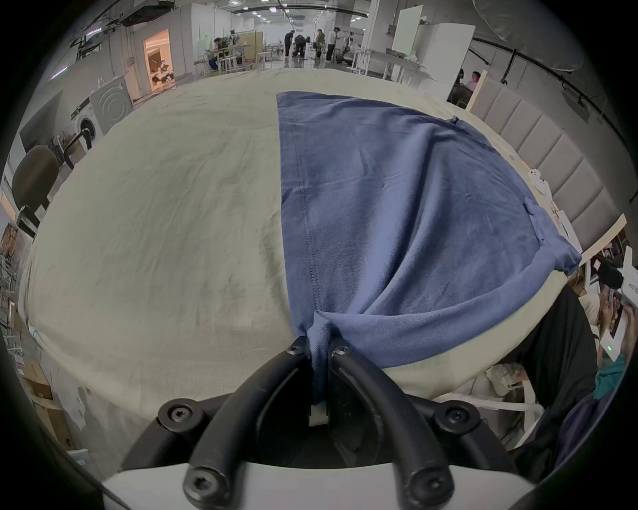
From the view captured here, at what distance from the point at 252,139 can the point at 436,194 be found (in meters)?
0.219

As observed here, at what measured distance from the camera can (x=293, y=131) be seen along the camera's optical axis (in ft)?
0.667

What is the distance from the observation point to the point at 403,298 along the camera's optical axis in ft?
0.408

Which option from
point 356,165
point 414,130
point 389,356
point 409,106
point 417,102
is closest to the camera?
point 389,356

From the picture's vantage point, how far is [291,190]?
15.5 centimetres

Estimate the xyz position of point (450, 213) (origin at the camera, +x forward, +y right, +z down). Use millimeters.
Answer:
(167, 138, -45)

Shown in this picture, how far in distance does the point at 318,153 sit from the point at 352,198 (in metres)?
0.069

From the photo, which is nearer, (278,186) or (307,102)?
(278,186)

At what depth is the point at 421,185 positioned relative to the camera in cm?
17.7

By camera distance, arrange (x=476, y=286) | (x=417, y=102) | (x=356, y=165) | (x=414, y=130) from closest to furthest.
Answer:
(x=476, y=286), (x=356, y=165), (x=414, y=130), (x=417, y=102)

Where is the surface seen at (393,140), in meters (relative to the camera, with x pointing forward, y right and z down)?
(0.225, 0.105, -0.164)

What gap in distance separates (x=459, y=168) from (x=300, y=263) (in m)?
0.289

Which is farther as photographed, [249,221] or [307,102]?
[307,102]

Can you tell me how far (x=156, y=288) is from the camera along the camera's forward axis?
0.102 meters

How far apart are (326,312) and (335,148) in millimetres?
174

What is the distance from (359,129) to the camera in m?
0.227

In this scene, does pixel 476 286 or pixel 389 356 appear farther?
pixel 476 286

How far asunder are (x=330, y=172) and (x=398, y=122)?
242 mm

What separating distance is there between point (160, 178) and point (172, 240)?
4.00 inches

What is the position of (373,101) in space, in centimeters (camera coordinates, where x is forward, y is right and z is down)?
(30.3, 11.5, -32.6)

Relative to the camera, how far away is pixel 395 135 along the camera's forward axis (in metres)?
0.237

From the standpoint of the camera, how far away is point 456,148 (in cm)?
27.2

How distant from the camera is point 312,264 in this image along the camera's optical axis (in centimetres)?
12.6
